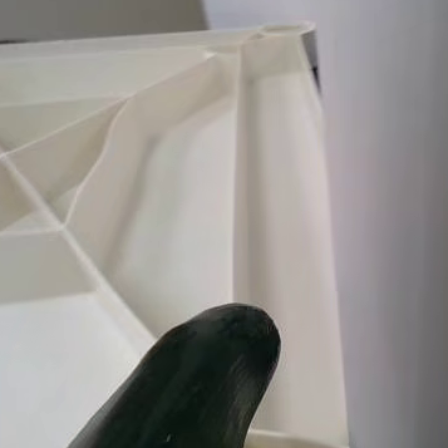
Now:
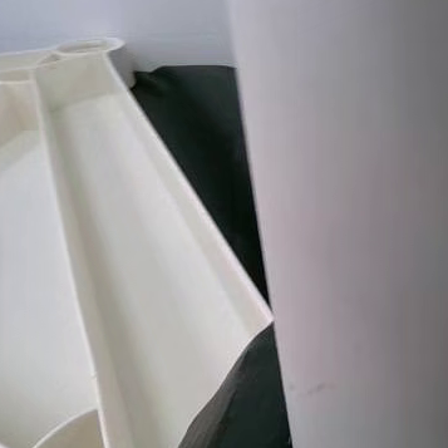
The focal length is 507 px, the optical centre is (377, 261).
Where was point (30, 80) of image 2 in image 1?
[237, 54]
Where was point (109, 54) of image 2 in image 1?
[302, 36]
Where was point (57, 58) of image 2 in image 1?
[260, 36]
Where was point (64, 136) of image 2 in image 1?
[252, 103]
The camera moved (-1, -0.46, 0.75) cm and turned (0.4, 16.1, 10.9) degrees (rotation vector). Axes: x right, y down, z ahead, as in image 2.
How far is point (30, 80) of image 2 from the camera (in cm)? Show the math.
Same point in image 1: (237, 54)
Lens distortion: small
Corrected for the turn = (237, 54) rotated by (-0.4, -16.1, -10.9) degrees = (23, 78)
Disparity in x = 23 - 30 = -7 px, too small to triangulate
Depth: about 36.1 cm
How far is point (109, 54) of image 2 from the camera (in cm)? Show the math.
Same point in image 1: (302, 36)
Lens distortion: small
Corrected for the turn = (302, 36) rotated by (-0.4, -16.1, -10.9) degrees = (100, 52)
Disparity in x = 100 - 109 = -9 px, too small to triangulate
Depth: about 38.4 cm
